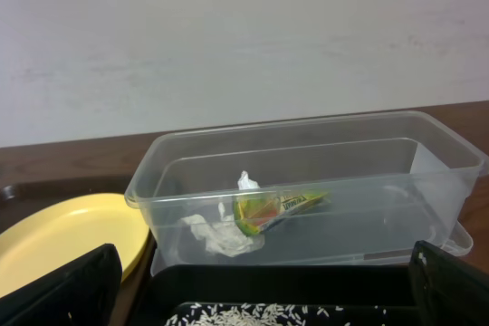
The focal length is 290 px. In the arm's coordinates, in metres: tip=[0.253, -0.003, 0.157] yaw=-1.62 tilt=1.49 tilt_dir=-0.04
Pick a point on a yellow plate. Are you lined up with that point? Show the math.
Yellow plate: at (90, 221)
Going straight down, the gripper lands: below the image
Gap right in the image: about -0.242 m
Gap up in the image: about 0.227 m
Image right, in the arm's axes = (cos(yaw), sin(yaw)) = (cos(-1.62), sin(-1.62)) = (-0.049, -0.999)
Image up, in the arm's axes = (-sin(yaw), cos(yaw)) = (0.999, -0.049)
Move = gap right * image right + gap up * image up = -0.242 * (-0.049, -0.999) + 0.227 * (0.999, -0.049) = (0.239, 0.231) m
Goal = tip + move = (0.253, -0.003) + (0.239, 0.231) = (0.492, 0.228) m
Length of the move = sqrt(0.239^2 + 0.231^2) = 0.332 m
Lined up (within 0.02 m)? 0.332 >= 0.02, so no
